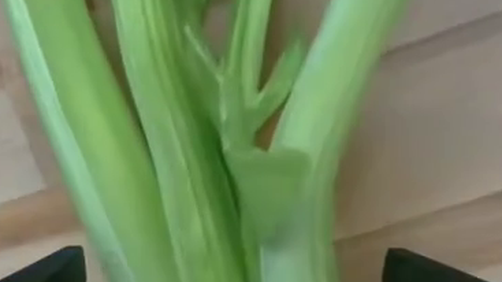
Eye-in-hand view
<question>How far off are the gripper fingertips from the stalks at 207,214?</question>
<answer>1.7 centimeters.</answer>
